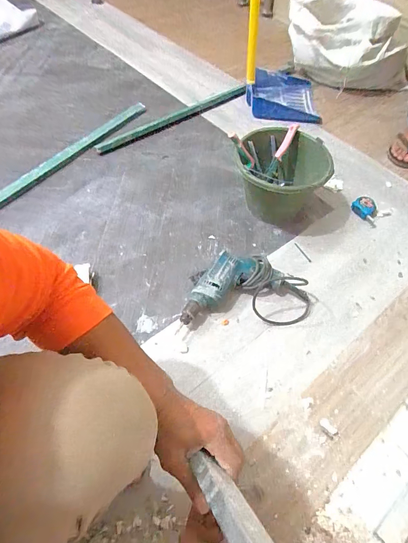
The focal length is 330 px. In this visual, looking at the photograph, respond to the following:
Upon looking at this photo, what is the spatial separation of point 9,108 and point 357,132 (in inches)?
50.18

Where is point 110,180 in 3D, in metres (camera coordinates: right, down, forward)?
(-0.278, -0.271, 1.037)

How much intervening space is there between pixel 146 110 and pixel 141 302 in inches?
32.05

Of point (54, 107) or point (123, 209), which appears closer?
point (123, 209)

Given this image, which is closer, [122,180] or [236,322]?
[236,322]

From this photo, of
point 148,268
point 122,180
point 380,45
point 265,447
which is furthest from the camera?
point 380,45

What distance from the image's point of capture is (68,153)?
1.082 m

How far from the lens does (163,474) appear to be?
566 millimetres

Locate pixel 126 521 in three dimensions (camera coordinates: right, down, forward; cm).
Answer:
(-12.7, 41.4, 52.4)

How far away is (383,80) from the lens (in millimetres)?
1246

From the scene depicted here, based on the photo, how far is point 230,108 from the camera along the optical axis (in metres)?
1.271

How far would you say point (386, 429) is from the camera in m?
0.608

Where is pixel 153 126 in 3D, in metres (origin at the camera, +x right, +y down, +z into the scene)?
(-0.170, -0.496, 1.182)

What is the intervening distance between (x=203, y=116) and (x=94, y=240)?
0.655 metres

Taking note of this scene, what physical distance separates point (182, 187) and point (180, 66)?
2.422 ft

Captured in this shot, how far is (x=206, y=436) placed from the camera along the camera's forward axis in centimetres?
36.8

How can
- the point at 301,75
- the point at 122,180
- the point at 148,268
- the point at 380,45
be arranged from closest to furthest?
the point at 148,268 → the point at 122,180 → the point at 380,45 → the point at 301,75

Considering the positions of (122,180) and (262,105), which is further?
(262,105)

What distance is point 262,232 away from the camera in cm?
89.9

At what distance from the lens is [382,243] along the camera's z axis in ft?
2.893

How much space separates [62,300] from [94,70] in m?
1.457

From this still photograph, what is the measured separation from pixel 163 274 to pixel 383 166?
2.637ft

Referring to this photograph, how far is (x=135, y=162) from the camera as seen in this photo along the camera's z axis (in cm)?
108.9
